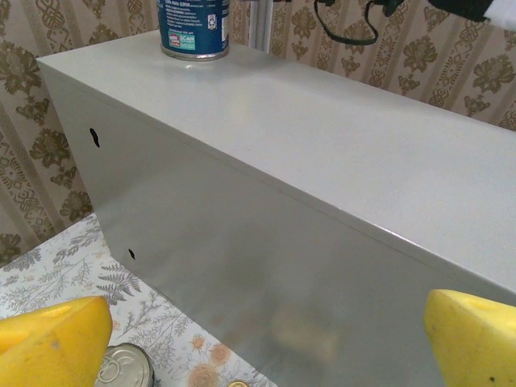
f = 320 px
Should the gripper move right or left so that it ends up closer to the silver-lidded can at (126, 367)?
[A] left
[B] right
[A] left
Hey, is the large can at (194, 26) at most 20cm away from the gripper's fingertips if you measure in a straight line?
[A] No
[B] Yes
[A] No
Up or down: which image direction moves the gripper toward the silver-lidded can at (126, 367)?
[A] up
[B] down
[B] down
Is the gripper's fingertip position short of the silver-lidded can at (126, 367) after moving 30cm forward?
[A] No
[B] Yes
[A] No
